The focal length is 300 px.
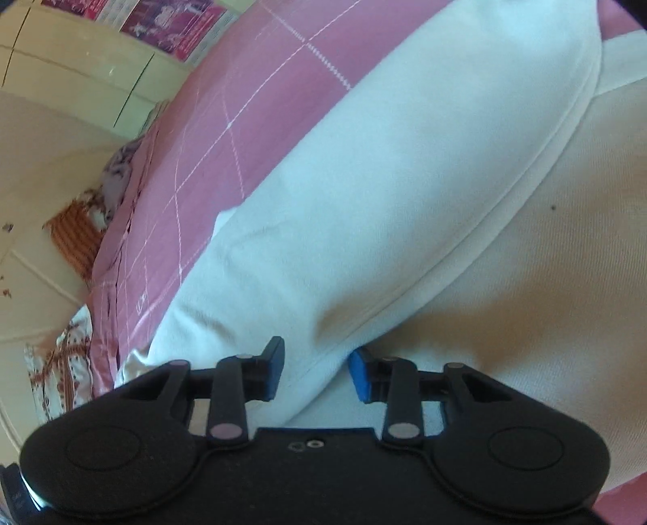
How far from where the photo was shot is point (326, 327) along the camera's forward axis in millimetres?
146

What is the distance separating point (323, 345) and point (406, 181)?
89 millimetres

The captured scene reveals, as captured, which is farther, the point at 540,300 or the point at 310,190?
the point at 310,190

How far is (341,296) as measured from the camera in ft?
0.48

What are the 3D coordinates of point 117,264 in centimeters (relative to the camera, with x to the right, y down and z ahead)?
(-52.3, -2.9, 66.5)

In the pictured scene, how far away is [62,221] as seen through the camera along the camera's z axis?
0.83 m

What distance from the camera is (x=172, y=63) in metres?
1.20

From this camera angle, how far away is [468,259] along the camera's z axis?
0.374 ft

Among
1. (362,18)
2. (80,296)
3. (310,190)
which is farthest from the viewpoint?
(80,296)

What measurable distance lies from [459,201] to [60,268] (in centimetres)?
124.9

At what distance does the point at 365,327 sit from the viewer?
135 mm

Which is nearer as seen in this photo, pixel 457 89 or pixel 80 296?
pixel 457 89

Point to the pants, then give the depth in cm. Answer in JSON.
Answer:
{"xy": [404, 161], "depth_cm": 13.9}

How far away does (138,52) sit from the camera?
106.2 cm

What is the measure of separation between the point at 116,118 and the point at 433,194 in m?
1.98

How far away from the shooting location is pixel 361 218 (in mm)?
149

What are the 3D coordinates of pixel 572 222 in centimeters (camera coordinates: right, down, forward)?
(10.8, -2.2, 9.3)

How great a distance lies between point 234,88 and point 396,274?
0.43m
